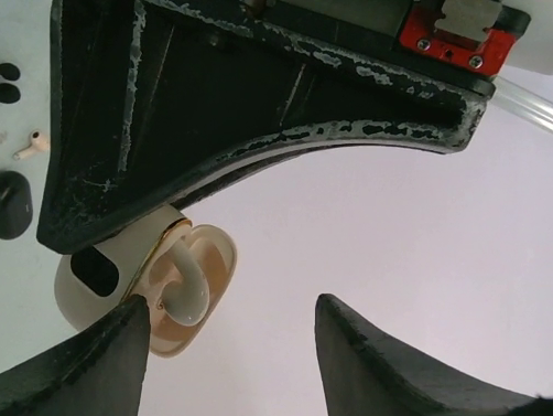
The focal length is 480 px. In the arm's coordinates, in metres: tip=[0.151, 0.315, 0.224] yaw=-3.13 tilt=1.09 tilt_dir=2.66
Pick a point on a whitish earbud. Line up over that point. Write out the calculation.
Whitish earbud: at (186, 296)
Spot straight below the gripper: (188, 275)
Gap right in the picture ≈ -0.005 m
Gap up in the picture ≈ -0.010 m
Picture right, in the arm's axes = (cos(yaw), sin(yaw)) = (cos(-3.13), sin(-3.13)) = (-1.000, -0.012)
Picture up, in the arm's axes = (-sin(yaw), cos(yaw)) = (0.012, -1.000)
Move = gap right × picture right + gap up × picture up = -0.005 × (-1.000, -0.012) + (-0.010) × (0.012, -1.000) = (0.005, 0.010) m
New position = tip + move = (0.151, 0.315) + (0.005, 0.010) = (0.156, 0.325) m
Distance to move = √(0.005² + 0.010²) = 0.011 m
Already lined up (within 0.02 m)? 0.011 < 0.02, so yes
